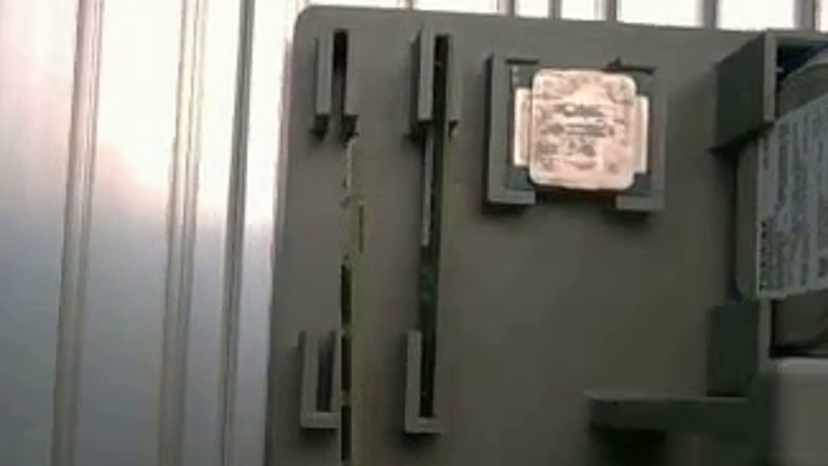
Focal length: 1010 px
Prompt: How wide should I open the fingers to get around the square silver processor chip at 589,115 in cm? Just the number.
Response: 4.4

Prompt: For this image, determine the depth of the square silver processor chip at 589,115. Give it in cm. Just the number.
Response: 36.5

